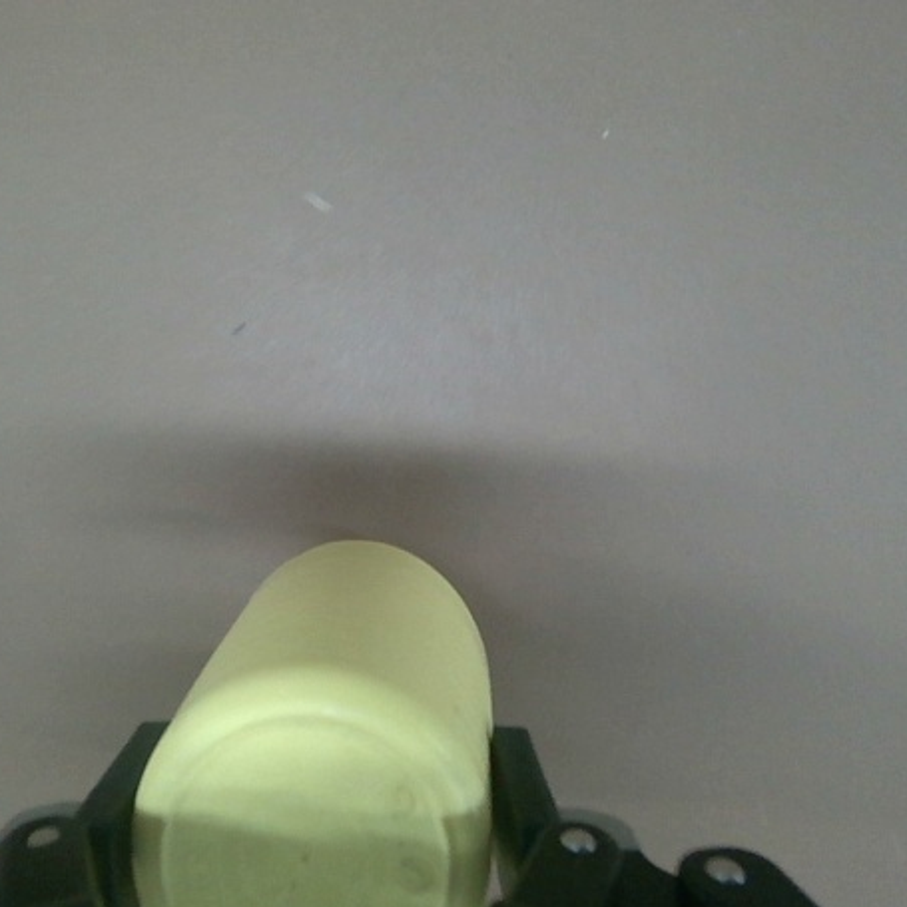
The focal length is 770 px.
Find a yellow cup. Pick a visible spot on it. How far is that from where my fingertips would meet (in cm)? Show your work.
Where the fingertips would meet: at (339, 762), depth: about 16.4 cm
Yellow cup: at (311, 822), depth: about 11.2 cm
Forward = object depth - fingertip depth = 11.2 - 16.4 = -5.2 cm
Right of the fingertips: about -0.1 cm
Down from the fingertips: about -1.0 cm
Distance = sqrt(forward^2 + right^2 + down^2) = sqrt((-5.2)^2 + (-0.1)^2 + (-1.0)^2) = 5.3 cm
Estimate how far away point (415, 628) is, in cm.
15.1
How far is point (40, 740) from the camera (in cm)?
26.6
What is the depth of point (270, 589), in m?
0.179
